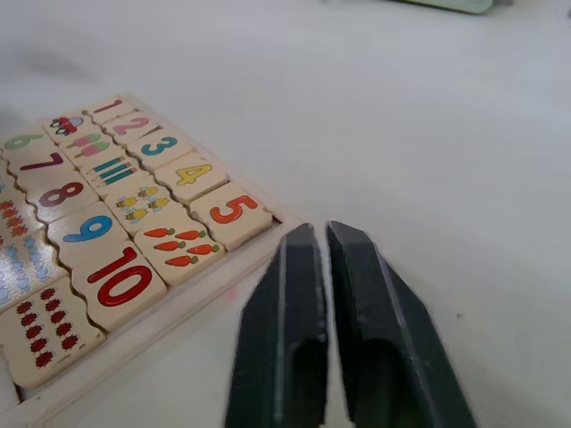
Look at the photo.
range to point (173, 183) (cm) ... 18
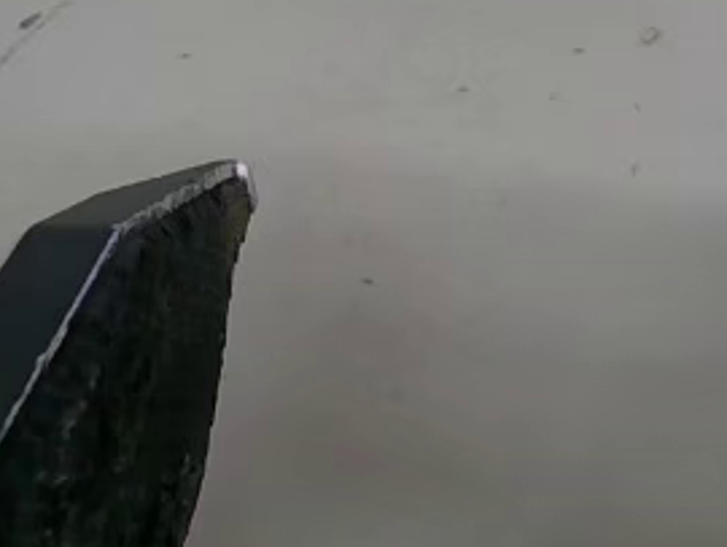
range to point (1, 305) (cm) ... 7
